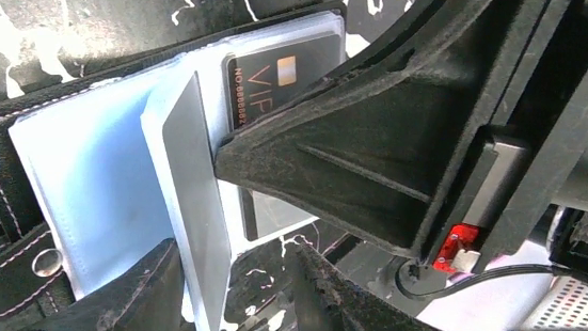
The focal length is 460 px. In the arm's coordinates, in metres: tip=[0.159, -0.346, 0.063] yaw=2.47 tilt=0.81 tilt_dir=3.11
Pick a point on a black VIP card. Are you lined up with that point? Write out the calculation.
Black VIP card: at (271, 74)
Spot straight below the gripper: (205, 229)
Gap right in the image ≈ 0.049 m
Gap up in the image ≈ 0.045 m
Image right, in the arm's axes = (cos(yaw), sin(yaw)) = (cos(2.47), sin(2.47)) = (-0.783, 0.622)
Image up, in the arm's axes = (-sin(yaw), cos(yaw)) = (-0.622, -0.783)
Move = gap right × image right + gap up × image up = 0.049 × (-0.783, 0.622) + 0.045 × (-0.622, -0.783) = (-0.066, -0.005) m
Target = tip + move = (0.159, -0.346) + (-0.066, -0.005) = (0.093, -0.351) m
Length of the move = √((-0.066)² + (-0.005)²) = 0.066 m
Lined up (within 0.02 m)? 0.066 ≥ 0.02, so no
